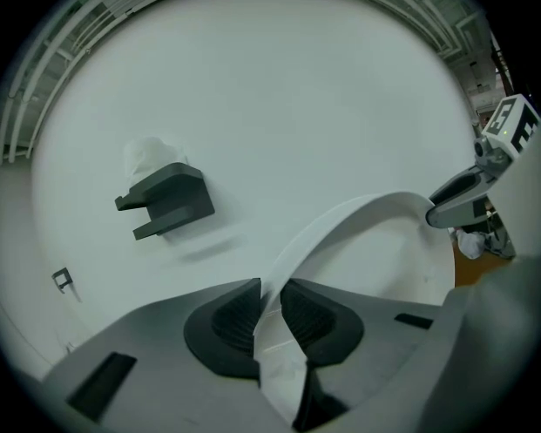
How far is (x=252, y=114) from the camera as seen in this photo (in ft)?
0.805

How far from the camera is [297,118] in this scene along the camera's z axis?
0.837ft

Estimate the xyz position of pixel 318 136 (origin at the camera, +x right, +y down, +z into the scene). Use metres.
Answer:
(0.111, -0.186, 0.266)

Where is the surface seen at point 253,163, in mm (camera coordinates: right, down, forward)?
(-35, -112, 264)

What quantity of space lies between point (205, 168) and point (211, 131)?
0.274 feet

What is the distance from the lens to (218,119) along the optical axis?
24.0 cm

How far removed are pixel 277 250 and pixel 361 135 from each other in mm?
373

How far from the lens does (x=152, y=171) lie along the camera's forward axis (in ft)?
0.586

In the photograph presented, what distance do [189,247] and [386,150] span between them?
0.597m

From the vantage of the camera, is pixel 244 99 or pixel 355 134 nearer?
pixel 244 99

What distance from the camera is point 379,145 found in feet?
0.924

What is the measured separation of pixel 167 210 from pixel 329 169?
0.384 m

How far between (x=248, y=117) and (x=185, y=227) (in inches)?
11.27

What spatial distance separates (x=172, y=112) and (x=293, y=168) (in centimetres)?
32.6

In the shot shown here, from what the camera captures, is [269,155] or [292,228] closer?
[269,155]

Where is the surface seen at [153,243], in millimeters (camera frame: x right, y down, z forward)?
(-298, 69, 267)

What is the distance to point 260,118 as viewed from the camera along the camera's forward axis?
24.8 centimetres

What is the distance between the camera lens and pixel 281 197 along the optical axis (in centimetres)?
28.0

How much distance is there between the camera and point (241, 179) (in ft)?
0.876

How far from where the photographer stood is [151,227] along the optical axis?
190 millimetres

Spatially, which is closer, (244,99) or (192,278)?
(244,99)
